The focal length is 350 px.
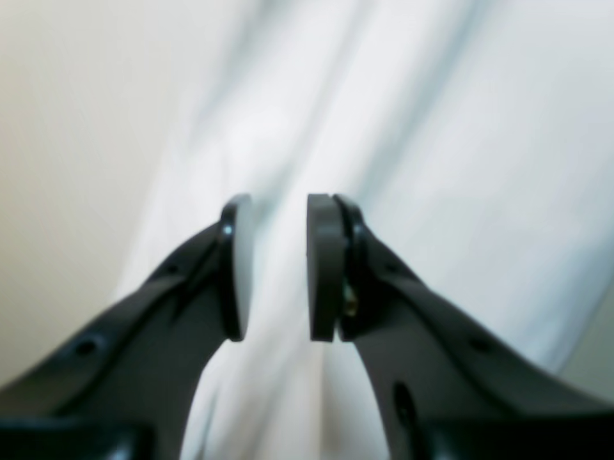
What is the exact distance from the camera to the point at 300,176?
0.629 ft

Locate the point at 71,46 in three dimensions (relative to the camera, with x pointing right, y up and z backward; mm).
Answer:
(-179, 140, -254)

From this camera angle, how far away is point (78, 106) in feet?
0.798

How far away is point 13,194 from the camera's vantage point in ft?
0.849

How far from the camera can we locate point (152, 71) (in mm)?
226

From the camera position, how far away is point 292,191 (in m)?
0.192

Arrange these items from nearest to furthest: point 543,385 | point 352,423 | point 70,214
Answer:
point 543,385, point 352,423, point 70,214

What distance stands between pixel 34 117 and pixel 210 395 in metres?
0.250

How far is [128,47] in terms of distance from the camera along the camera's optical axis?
235 mm

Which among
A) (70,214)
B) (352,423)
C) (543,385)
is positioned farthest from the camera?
(70,214)

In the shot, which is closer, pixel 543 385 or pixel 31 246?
pixel 543 385

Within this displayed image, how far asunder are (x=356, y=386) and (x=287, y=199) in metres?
0.102

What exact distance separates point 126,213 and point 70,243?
0.179ft

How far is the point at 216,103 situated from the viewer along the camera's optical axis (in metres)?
0.212

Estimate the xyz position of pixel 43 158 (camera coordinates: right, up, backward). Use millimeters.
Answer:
(-200, 54, -251)

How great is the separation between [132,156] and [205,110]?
0.193ft

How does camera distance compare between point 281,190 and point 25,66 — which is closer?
point 281,190

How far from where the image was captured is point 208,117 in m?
0.213

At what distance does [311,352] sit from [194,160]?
134 millimetres

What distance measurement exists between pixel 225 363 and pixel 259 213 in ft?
0.288

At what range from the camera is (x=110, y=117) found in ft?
0.762

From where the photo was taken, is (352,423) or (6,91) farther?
(6,91)

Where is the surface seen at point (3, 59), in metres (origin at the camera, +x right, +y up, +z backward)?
(-0.261, 0.147, -0.282)
